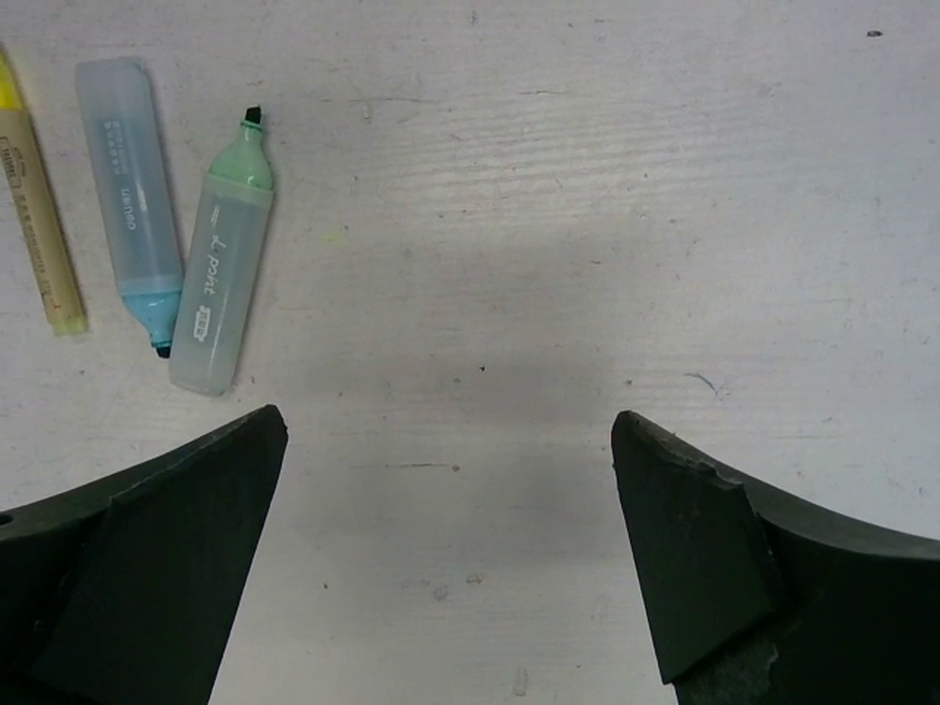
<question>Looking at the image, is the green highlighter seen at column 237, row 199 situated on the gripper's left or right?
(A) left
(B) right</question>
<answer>(A)</answer>
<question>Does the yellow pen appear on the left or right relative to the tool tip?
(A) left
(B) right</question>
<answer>(A)</answer>
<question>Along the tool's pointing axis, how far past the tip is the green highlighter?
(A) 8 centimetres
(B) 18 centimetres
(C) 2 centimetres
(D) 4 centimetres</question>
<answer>(A)</answer>
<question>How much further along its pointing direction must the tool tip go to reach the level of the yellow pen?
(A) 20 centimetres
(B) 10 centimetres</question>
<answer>(B)</answer>
